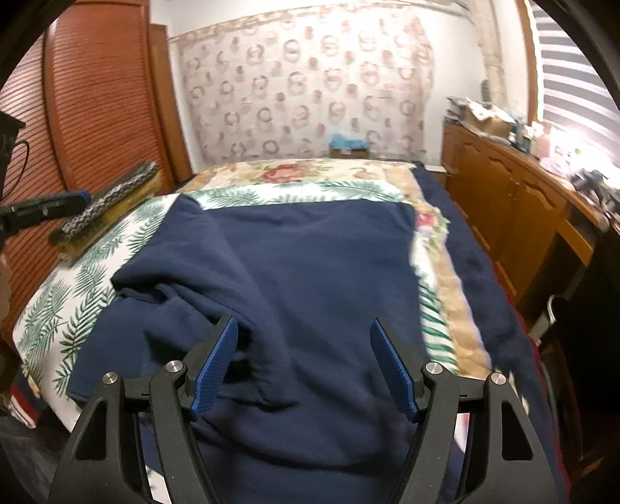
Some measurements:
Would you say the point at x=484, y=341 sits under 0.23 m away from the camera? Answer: Nope.
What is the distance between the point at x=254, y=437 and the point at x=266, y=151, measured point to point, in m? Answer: 2.279 m.
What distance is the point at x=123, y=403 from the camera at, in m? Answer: 0.050 m.
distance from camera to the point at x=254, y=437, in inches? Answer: 4.1 in.
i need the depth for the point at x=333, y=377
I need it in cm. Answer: 13.4 cm.
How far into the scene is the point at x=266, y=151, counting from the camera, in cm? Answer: 207.4 cm.
